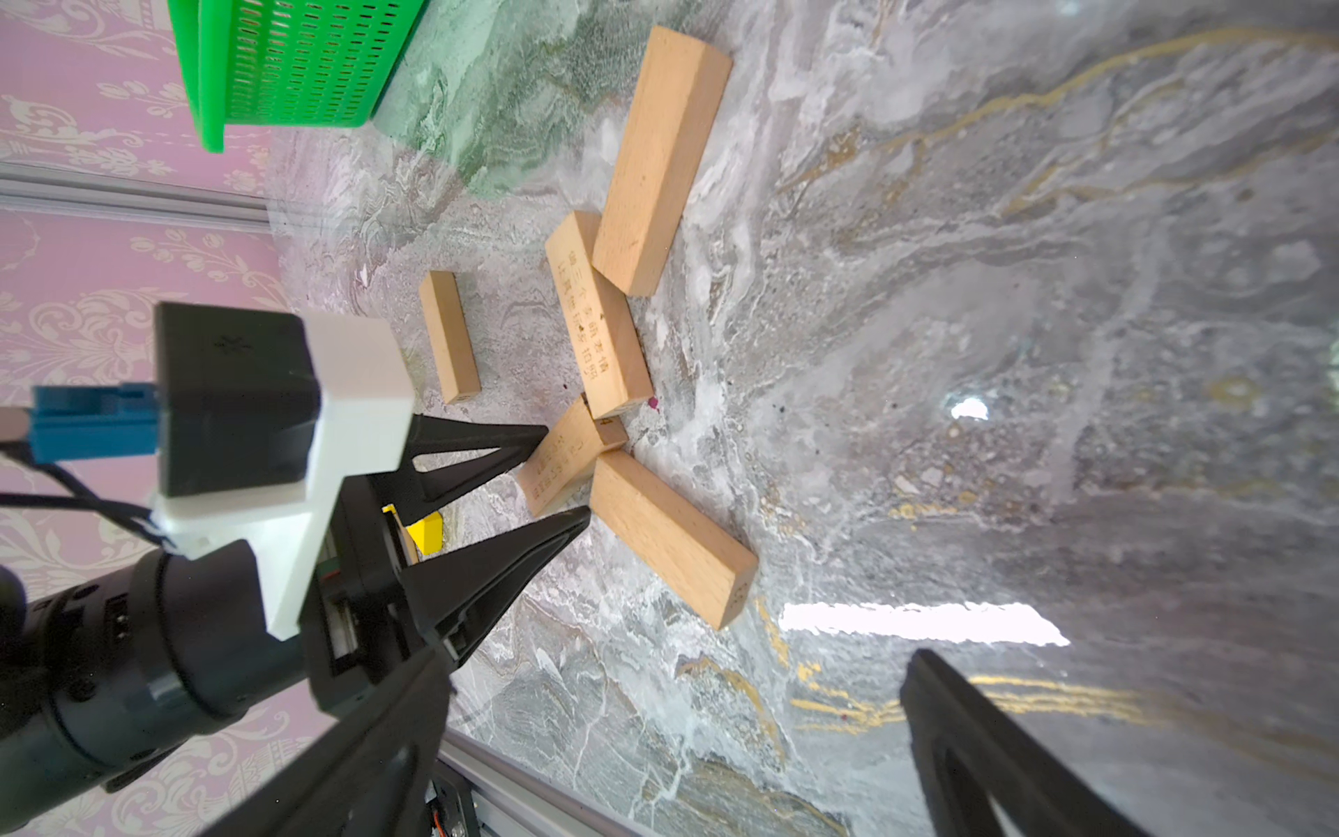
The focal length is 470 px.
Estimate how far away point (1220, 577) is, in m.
0.089
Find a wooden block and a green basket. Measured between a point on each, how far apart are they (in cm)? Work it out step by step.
Wooden block: pixel (685, 71), depth ≈ 14.0 cm
Green basket: pixel (281, 62), depth ≈ 26.8 cm
Gap in the image plane ≈ 24.4 cm
Depth gap = 26.8 - 14.0 = 12.8 cm
Straight-line distance = √(gap in the image plane² + depth gap²) = √(24.4² + 12.8²) = 27.6 cm
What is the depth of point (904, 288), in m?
0.120
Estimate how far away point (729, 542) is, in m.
0.166
